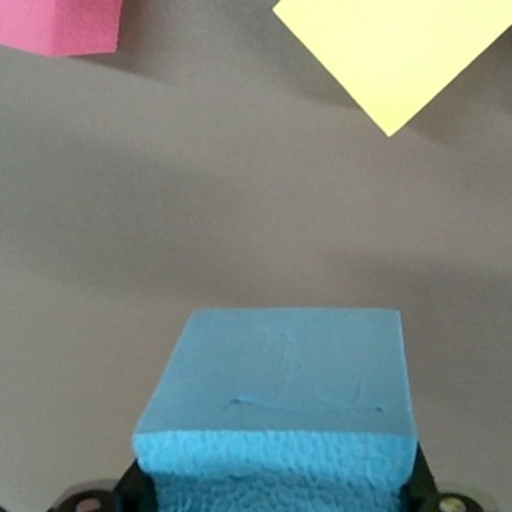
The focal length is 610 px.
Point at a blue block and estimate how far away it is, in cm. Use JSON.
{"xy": [276, 439], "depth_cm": 12.2}
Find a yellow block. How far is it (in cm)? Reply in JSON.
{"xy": [398, 8], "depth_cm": 20.3}
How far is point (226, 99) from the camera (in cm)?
28.0
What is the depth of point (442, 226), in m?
0.292
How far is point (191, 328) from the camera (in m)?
0.166
